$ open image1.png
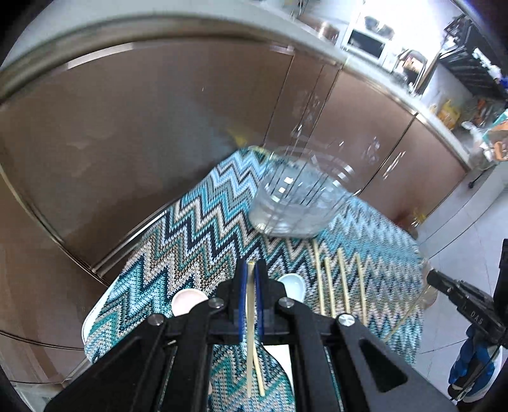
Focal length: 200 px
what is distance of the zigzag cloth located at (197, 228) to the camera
The camera is 0.308m from the zigzag cloth located at (197, 228).
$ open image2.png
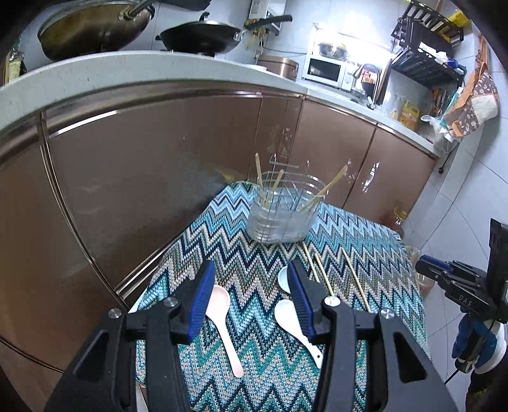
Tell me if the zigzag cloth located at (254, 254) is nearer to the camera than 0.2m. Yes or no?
no
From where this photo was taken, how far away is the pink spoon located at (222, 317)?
I'd say 0.262m.
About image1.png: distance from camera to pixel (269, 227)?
Depth: 0.312m.
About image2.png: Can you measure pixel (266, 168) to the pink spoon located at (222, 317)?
Close to 0.719m.
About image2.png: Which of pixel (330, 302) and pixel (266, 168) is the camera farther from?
My answer is pixel (266, 168).
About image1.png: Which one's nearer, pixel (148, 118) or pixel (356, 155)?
It looks like pixel (148, 118) is nearer.
